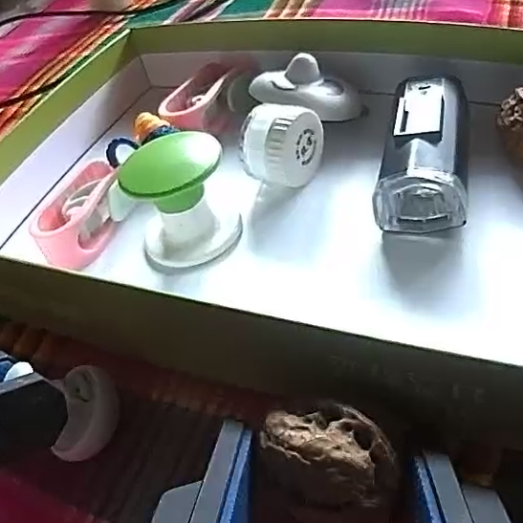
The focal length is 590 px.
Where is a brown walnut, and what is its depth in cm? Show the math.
Pixel: (321, 448)
Edge pixels: (283, 491), (382, 430)
Apparent span = sqrt((382 - 283)**2 + (491 - 430)**2) = 116 px
Actual span ~ 2.2 cm
Depth = focal length * actual span / apparent span = 590 * 2.2 / 116 = 11.2 cm
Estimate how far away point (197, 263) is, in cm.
18.4
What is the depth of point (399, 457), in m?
0.116
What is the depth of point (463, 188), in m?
0.169
